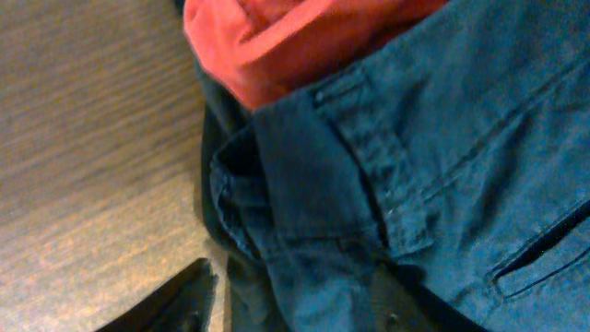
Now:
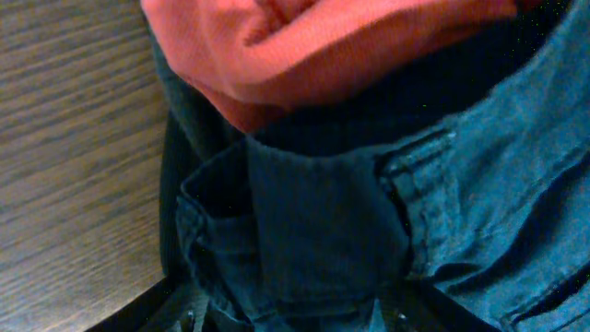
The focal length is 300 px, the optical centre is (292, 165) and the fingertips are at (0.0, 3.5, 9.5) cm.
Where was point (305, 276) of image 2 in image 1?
[300, 212]
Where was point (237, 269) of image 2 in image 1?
[254, 217]
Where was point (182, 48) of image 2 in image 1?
[209, 53]
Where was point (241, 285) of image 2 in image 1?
[257, 230]
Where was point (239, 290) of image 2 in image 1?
[256, 235]
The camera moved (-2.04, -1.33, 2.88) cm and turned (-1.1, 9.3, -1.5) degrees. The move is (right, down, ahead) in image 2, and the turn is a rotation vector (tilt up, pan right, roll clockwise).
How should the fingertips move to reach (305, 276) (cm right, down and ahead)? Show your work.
Match in image 1: (300, 212)
Lens distortion: small
Corrected for the turn = (300, 212) rotated by (1.1, -9.3, 1.5) degrees = (250, 206)
Disparity in y = 206 − 276 = -70 px
Pixels from centre = 206 − 165 = 41 px
Depth = (focal length × move down − pixels from centre × move ahead) ÷ disparity = (300 × (-1.33) − 41 × 2.88) ÷ (-70) = (-399 − 118.08) ÷ (-70) = -517.08 ÷ (-70) = 7.4 cm
Right of the camera = (x − centre x) × depth ÷ focal length = (305 − 292) × 7.4 ÷ 300 = 0.3 cm
Down from the camera = (y − centre y) × depth ÷ focal length = (276 − 165) × 7.4 ÷ 300 = 2.7 cm
From the fingertips = (right, down, depth) − fingertips = (0.3, 2.7, 7.4) − (0.0, 3.5, 9.5) = (0.3, -0.8, -2.1) cm
Between the fingers? maybe
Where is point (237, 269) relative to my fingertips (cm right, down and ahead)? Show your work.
Match in image 1: (254, 217)
Lens distortion: small
Corrected for the turn = (254, 217) rotated by (1.1, -9.3, 1.5) degrees = (202, 211)
Disparity in y = 211 − 269 = -58 px
Pixels from centre = 211 − 165 = 46 px
Depth = (focal length × move down − pixels from centre × move ahead) ÷ disparity = (300 × (-1.33) − 46 × 2.88) ÷ (-58) = (-399 − 132.48) ÷ (-58) = -531.48 ÷ (-58) = 9.2 cm
Right of the camera = (x − centre x) × depth ÷ focal length = (237 − 292) × 9.2 ÷ 300 = -1.7 cm
Down from the camera = (y − centre y) × depth ÷ focal length = (269 − 165) × 9.2 ÷ 300 = 3.2 cm
From the fingertips = (right, down, depth) − fingertips = (-1.7, 3.2, 9.2) − (0.0, 3.5, 9.5) = (-1.7, -0.3, -0.3) cm
Between the fingers? yes
